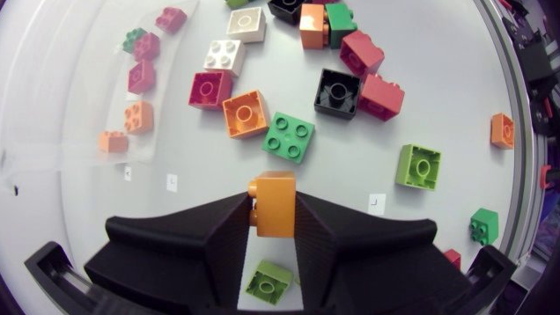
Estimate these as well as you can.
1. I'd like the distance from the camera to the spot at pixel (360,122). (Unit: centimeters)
15.6 cm
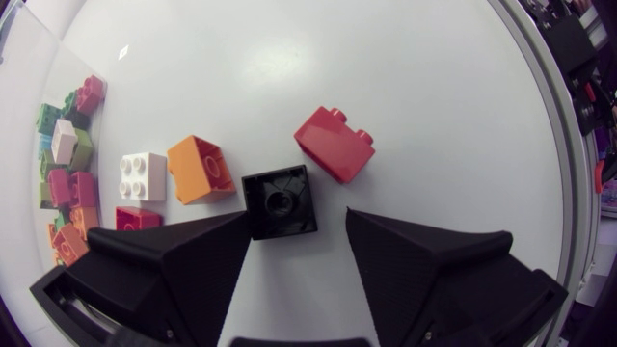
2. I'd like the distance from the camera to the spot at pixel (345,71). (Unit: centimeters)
12.9 cm
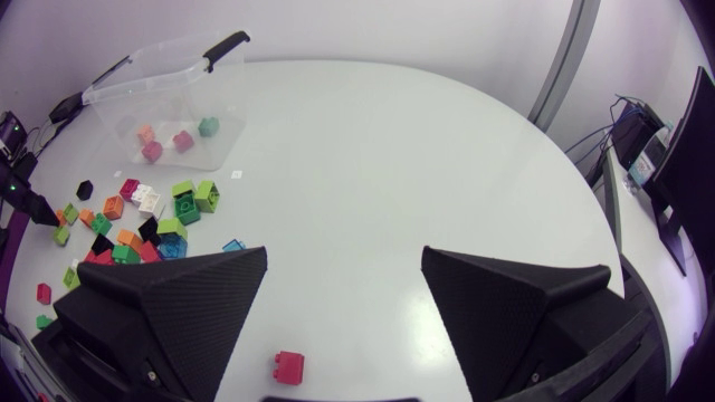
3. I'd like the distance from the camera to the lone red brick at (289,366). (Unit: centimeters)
17.8 cm
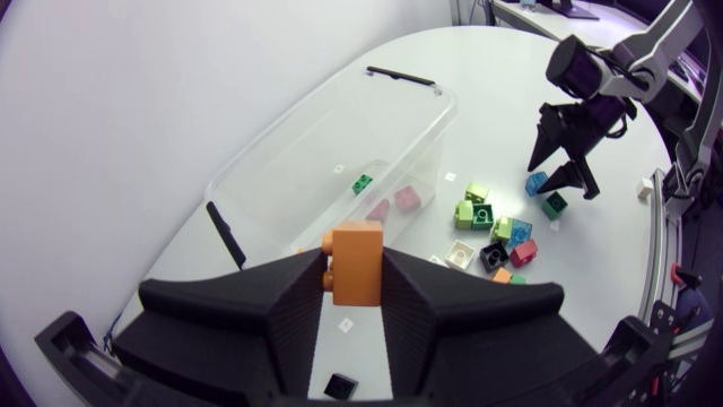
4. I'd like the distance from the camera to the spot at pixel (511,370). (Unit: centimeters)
2.9 cm
